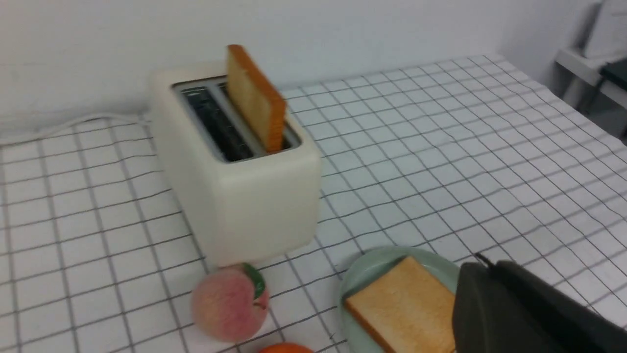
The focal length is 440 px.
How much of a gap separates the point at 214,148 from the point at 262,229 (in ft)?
0.32

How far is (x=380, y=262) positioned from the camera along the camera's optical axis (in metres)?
0.55

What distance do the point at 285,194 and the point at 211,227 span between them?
0.266ft

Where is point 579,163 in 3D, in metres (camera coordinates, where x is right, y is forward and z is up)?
(0.471, 0.797, 0.034)

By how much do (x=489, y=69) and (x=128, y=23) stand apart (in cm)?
77.6

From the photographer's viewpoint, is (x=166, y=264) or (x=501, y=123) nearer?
(x=166, y=264)

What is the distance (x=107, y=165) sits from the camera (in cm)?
61.0

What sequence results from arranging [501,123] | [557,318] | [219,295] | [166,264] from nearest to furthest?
[557,318], [219,295], [166,264], [501,123]

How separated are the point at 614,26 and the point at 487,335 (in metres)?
1.25

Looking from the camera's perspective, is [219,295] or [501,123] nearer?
[219,295]

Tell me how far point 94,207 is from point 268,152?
26.1 cm

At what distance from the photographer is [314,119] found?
0.77m

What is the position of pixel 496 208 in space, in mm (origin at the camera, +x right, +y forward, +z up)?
(270, 667, -40)

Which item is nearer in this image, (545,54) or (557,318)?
(557,318)

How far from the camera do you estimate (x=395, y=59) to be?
88.3 centimetres

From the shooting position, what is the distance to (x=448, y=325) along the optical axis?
18.64 inches

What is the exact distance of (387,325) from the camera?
47.4 centimetres

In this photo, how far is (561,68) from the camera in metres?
1.15

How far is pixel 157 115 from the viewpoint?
0.51m

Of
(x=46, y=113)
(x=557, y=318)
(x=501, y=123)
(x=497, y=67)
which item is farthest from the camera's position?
(x=497, y=67)

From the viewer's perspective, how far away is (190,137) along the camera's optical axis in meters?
0.44

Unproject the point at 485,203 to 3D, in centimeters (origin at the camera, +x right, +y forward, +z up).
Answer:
(25.5, 67.1, -3.3)

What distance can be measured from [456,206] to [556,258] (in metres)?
0.15
